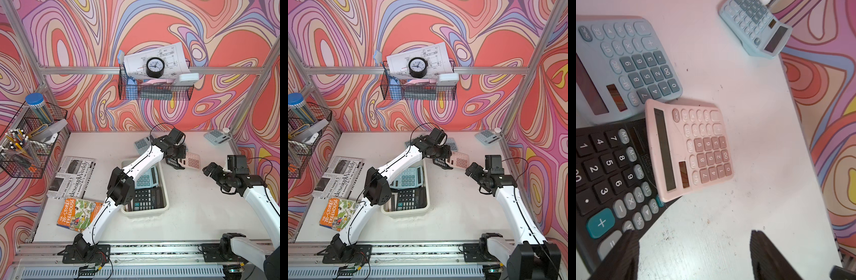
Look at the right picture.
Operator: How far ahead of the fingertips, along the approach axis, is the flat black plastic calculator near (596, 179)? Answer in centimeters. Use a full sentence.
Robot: Along where the gripper points, the separation between its tips and the flat black plastic calculator near (596, 179) is 6.3 centimeters.
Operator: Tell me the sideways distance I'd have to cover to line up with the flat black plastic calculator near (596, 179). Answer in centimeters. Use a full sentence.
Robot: With respect to the gripper tips, the lateral displacement of the flat black plastic calculator near (596, 179) is 9.8 centimeters left.
